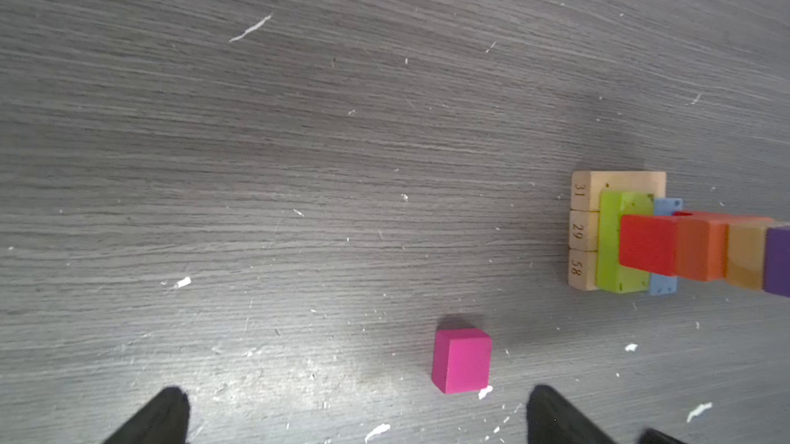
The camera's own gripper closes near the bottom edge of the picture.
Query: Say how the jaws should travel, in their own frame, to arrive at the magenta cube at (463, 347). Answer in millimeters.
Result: 65 mm right, 80 mm down, 93 mm forward
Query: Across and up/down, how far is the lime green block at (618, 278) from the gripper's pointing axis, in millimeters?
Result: 168 mm right, 59 mm down
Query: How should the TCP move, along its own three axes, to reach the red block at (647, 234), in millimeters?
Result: 173 mm right, 27 mm down, 120 mm forward
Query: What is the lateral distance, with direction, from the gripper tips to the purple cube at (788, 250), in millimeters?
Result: 206 mm right
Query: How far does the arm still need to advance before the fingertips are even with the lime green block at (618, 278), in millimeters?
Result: 123 mm
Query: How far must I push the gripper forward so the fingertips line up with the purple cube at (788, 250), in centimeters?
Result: 8.1 cm
